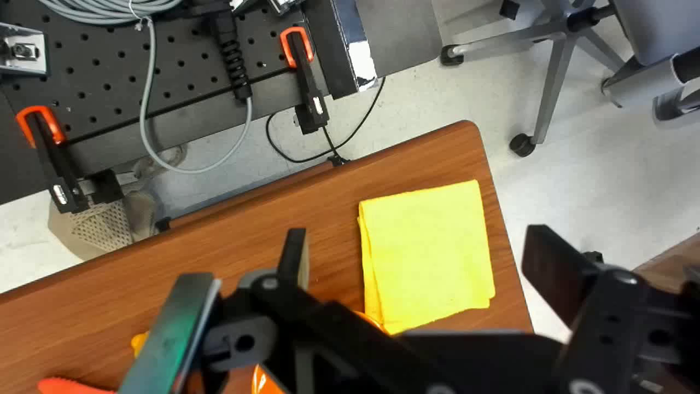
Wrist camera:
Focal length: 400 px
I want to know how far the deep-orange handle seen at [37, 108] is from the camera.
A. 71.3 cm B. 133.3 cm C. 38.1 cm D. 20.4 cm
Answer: C
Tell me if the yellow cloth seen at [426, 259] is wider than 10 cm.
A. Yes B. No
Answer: A
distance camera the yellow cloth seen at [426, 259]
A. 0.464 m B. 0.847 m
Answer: A
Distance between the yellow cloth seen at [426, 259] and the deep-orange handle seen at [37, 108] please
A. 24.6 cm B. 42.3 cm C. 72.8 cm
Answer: B
